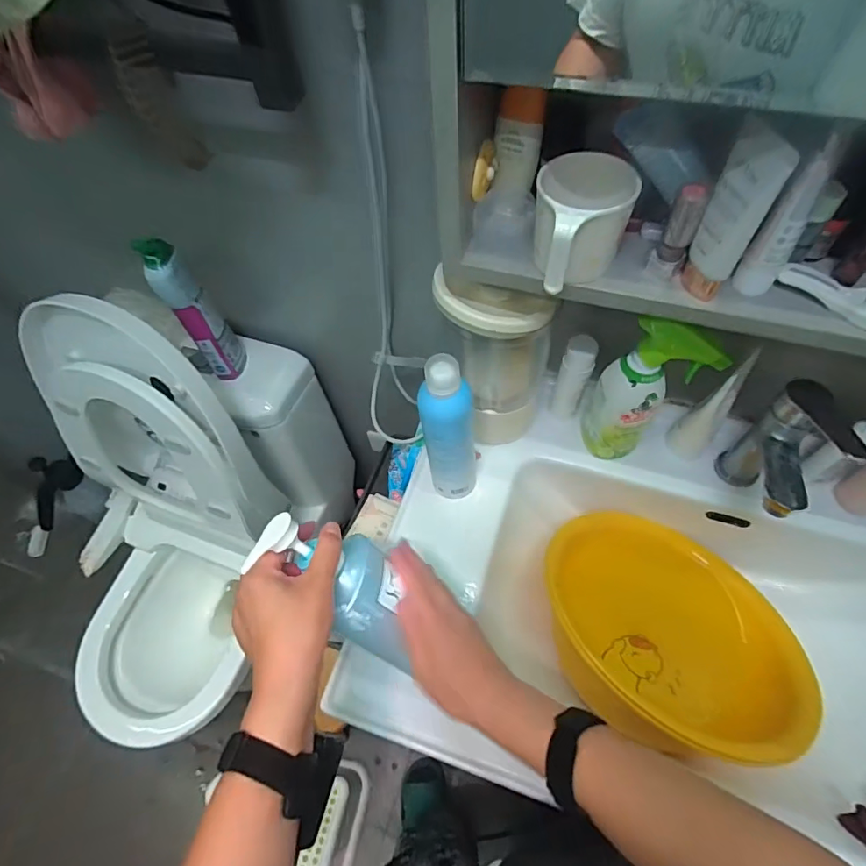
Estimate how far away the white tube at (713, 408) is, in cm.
61.2
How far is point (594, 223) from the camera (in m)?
0.363
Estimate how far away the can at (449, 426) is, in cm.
57.0
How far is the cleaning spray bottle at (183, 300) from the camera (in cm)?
77.5
